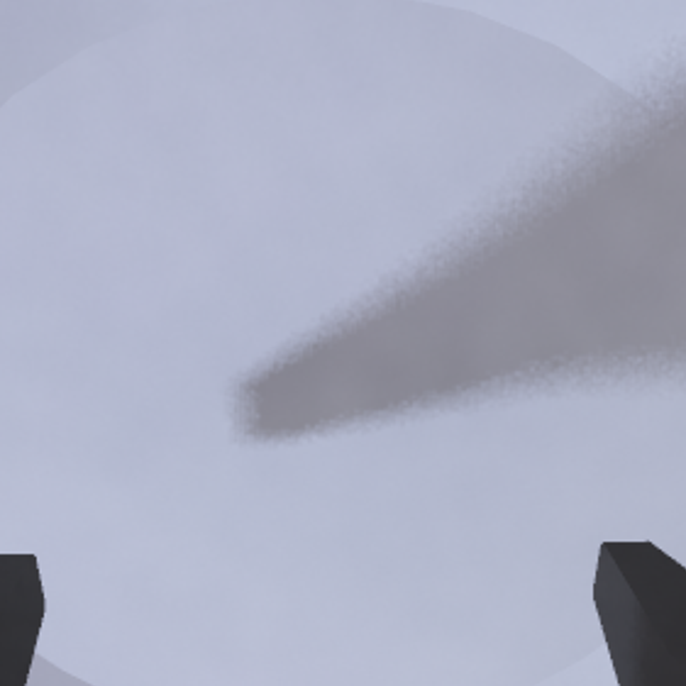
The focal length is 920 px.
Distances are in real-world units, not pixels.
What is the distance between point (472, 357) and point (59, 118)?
62mm

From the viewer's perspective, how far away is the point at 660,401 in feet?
0.438

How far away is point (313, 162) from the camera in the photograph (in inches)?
4.49

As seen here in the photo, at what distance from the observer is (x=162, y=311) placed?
123 mm

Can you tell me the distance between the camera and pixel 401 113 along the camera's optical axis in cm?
11.1

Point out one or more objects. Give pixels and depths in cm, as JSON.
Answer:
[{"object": "plate", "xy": [330, 196], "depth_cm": 11.6}]

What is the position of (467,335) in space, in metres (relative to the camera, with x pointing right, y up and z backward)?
(0.017, 0.001, -0.127)

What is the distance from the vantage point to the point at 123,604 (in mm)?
149

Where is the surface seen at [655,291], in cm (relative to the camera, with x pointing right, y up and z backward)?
(4.2, 0.7, -12.5)

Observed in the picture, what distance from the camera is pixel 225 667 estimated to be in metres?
0.157

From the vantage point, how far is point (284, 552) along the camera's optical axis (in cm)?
14.5

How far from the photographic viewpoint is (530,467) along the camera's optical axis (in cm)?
13.9

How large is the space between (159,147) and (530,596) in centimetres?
9.3
